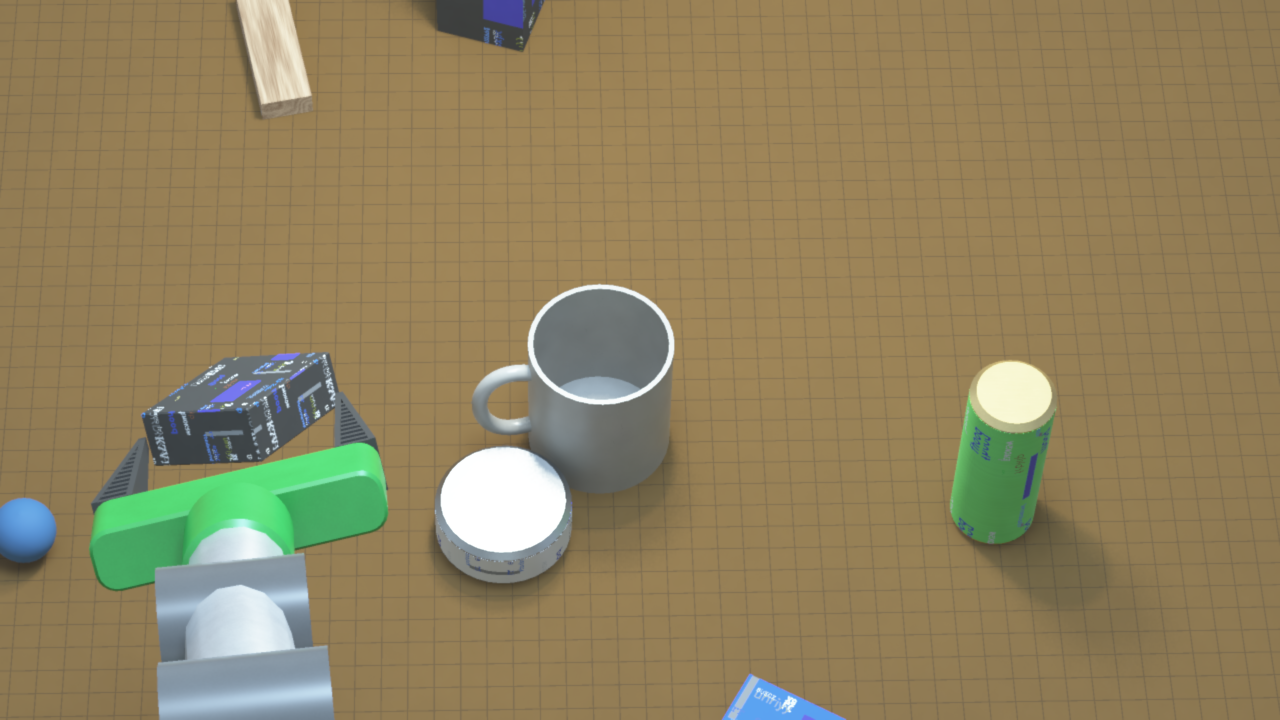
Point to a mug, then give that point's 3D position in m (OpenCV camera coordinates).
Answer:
[593, 364], at (-0.030, 0.003, 2.317)

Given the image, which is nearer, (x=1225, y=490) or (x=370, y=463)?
(x=370, y=463)

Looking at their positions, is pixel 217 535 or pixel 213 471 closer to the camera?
pixel 217 535

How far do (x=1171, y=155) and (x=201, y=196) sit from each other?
0.655 m

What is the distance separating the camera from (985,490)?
2216 millimetres

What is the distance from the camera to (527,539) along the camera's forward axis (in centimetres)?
222.0

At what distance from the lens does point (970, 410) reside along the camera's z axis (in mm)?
2175

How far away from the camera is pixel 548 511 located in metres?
2.232

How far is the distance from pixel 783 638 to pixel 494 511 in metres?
0.195

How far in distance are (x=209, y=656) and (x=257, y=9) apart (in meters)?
1.122

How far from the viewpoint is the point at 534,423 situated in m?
2.264

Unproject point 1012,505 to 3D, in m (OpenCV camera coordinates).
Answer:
(0.230, 0.090, 2.227)

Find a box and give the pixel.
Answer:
(241, 409)

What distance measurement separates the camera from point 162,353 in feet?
7.665

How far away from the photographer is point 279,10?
248.1 cm

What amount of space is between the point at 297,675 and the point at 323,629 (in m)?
0.874

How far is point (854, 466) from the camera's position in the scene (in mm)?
2298

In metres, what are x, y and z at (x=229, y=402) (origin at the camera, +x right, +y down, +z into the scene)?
(-0.209, 0.022, 1.838)
